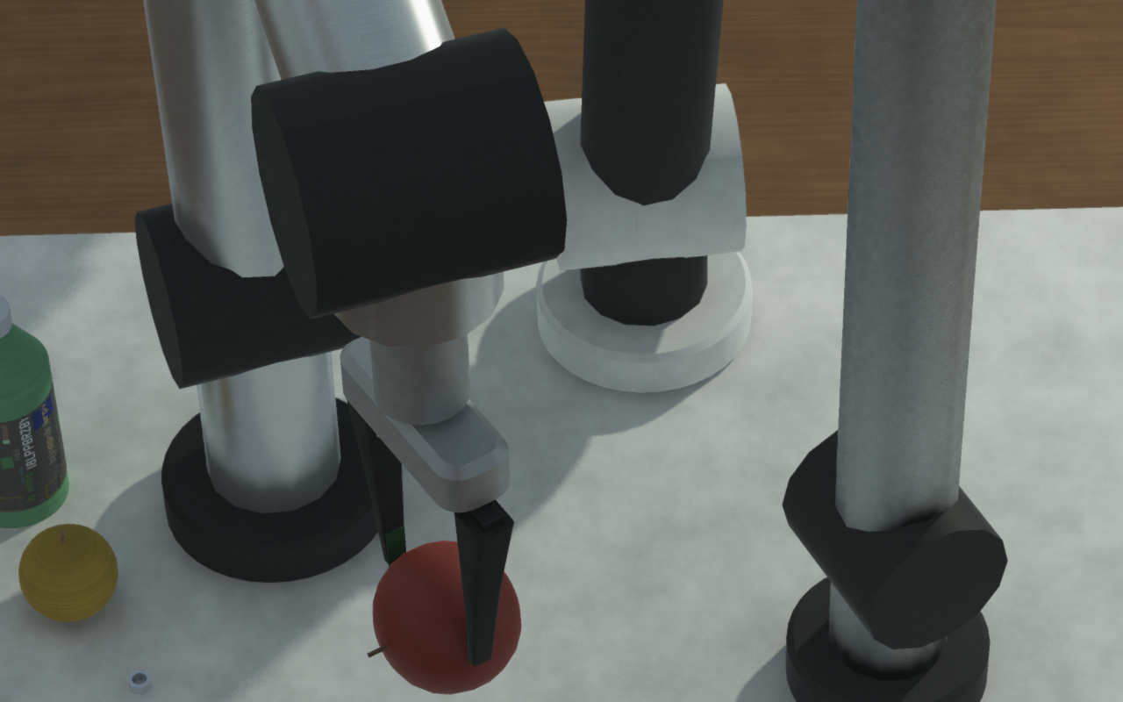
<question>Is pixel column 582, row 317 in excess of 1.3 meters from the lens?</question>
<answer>Yep</answer>
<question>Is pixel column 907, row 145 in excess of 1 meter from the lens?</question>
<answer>Yep</answer>
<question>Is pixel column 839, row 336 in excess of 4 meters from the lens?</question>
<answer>Nope</answer>
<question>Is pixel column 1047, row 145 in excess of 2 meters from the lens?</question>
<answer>Yep</answer>
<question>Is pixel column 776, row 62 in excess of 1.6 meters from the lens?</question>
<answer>Yep</answer>
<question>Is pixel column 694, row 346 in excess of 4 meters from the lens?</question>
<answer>Nope</answer>
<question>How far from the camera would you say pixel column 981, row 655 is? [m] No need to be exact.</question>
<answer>Around 2.3 meters</answer>
